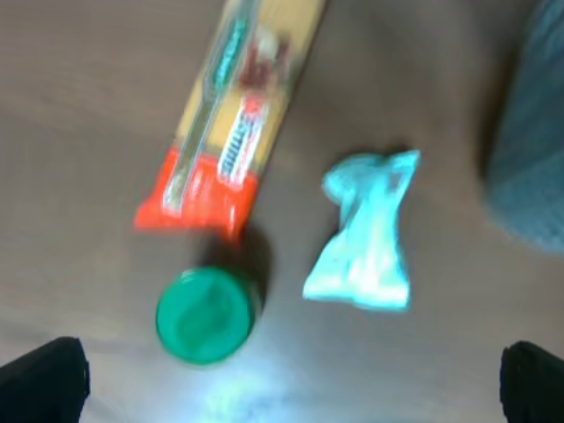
**Question:** If the green-lidded jar were shoved sideways into the light blue packet at x=358, y=276, which side of the green-lidded jar would take the hit, right or left, as the camera sees it?
1. left 2. right
**Answer:** 2

**Question:** If we keep only the pixel columns to the right of the light blue packet at x=358, y=276's center, is the green-lidded jar's center kept?
1. no 2. yes
**Answer:** 1

